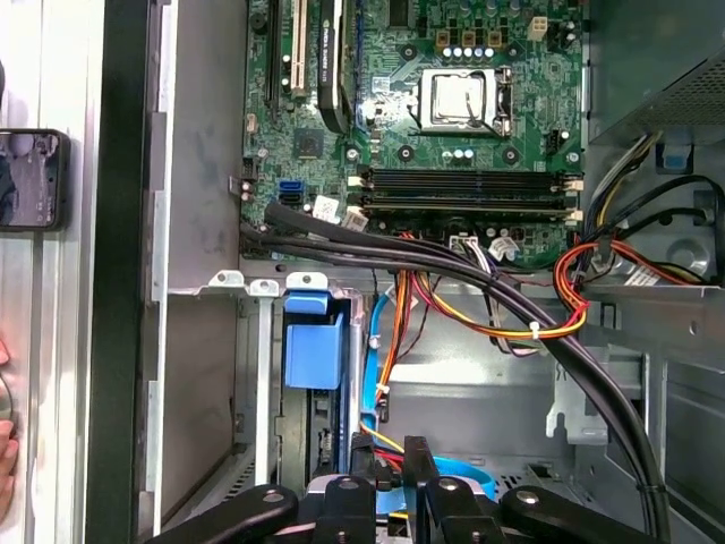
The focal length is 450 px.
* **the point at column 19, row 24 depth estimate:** 36 cm
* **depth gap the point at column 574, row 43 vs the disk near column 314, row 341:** 13 cm
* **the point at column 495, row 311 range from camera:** 27 cm
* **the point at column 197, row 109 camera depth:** 26 cm
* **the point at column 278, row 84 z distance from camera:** 33 cm
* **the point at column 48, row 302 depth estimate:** 36 cm
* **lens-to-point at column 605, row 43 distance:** 30 cm
